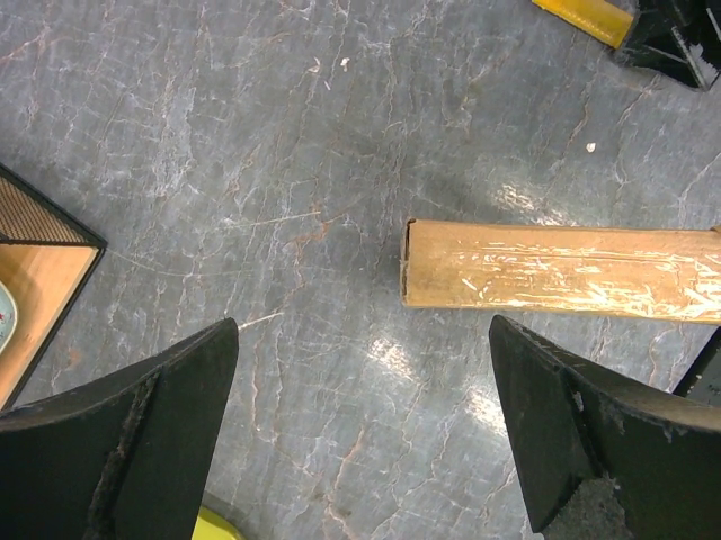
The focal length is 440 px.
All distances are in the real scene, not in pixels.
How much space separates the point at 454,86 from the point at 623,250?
183 mm

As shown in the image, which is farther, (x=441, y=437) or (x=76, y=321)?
(x=76, y=321)

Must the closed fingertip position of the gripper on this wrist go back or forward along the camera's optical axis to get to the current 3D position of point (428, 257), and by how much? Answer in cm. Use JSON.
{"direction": "forward", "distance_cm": 11.0}

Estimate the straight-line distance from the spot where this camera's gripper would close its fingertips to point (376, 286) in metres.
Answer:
0.210

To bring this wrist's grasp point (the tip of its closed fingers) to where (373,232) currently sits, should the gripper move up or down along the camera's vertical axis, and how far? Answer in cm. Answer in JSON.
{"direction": "up", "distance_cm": 5.0}

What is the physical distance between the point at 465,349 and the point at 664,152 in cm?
21.0

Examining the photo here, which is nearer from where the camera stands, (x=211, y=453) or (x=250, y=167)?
(x=211, y=453)

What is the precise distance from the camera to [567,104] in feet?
1.099

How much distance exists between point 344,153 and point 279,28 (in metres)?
0.117

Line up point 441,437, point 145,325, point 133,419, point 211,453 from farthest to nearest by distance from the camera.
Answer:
point 145,325 > point 441,437 > point 211,453 > point 133,419

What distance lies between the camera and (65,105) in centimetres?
38.8

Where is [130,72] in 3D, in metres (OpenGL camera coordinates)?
(-0.205, 0.173, -0.379)

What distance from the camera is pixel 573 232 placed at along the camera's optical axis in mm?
250

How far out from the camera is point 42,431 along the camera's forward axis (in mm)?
61

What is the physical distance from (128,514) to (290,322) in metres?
0.287

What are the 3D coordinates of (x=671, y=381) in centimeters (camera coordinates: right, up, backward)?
(23.2, -8.4, -33.2)

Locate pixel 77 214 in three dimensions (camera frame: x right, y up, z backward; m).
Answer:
(-0.258, 0.051, -0.390)

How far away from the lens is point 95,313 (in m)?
0.391

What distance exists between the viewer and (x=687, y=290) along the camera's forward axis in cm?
24.1

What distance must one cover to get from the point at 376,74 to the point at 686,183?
0.250 m

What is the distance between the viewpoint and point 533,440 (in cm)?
11.1

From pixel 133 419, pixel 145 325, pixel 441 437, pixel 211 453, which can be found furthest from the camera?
pixel 145 325

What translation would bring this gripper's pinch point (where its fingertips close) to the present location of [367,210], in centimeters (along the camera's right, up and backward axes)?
(0.2, 6.8, -20.8)

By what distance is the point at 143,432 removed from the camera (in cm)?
8.7

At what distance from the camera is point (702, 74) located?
0.261m

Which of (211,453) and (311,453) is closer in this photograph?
(211,453)

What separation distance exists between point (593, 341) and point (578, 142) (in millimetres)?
153
